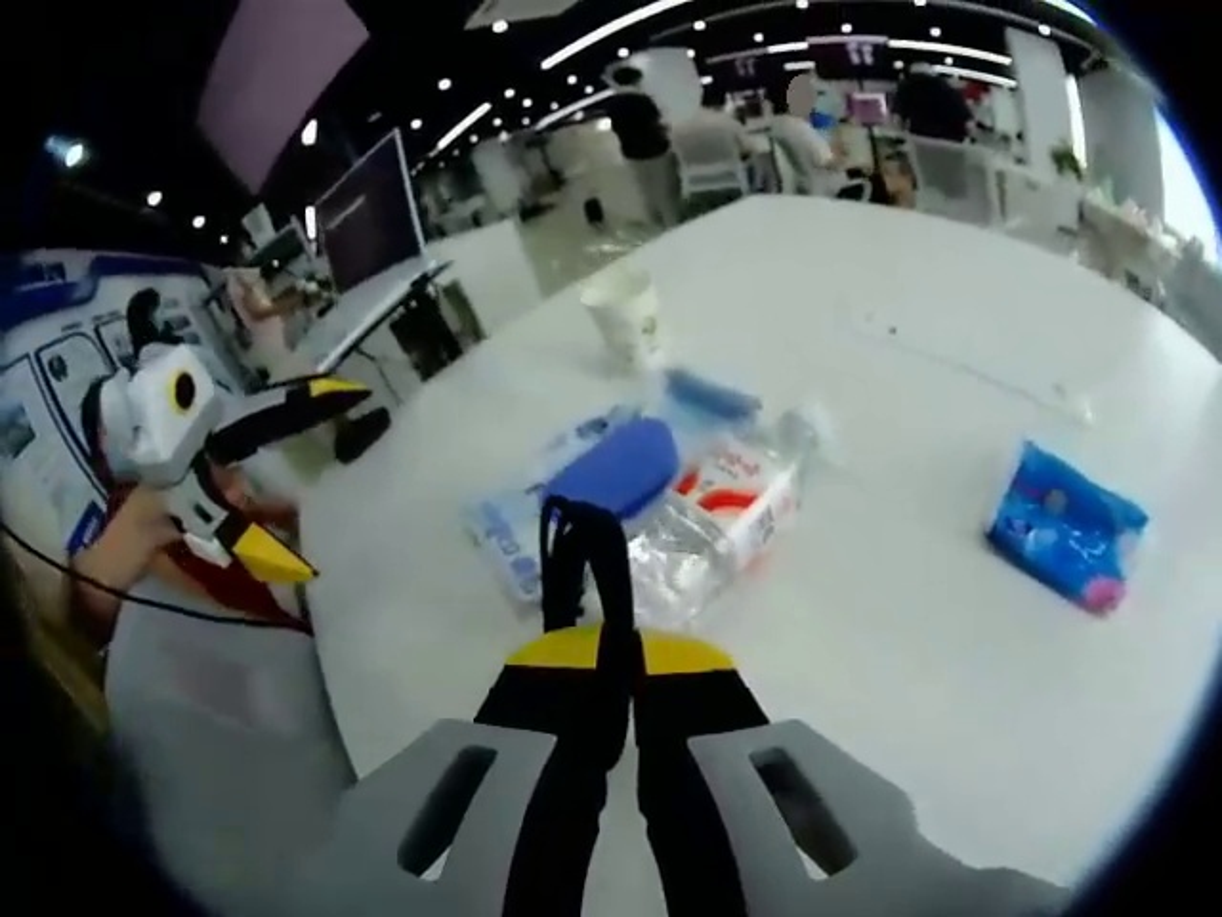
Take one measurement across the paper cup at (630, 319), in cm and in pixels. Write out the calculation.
Actual size ≈ 5.9 cm
Edge pixels: (602, 334), (658, 305)
Size in pixels = √((658 − 602)² + (334 − 305)²) = 63 px
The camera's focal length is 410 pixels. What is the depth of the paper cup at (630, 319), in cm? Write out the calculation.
Distance = focal length × actual size / size in pixels = 410 × 5.9 / 63 = 38.4 cm
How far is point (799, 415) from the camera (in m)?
0.231
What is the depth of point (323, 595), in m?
0.296
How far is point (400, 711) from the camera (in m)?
0.199
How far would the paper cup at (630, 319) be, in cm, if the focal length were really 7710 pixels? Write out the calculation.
Distance = focal length × actual size / size in pixels = 7710 × 5.9 / 63 = 722.0 cm
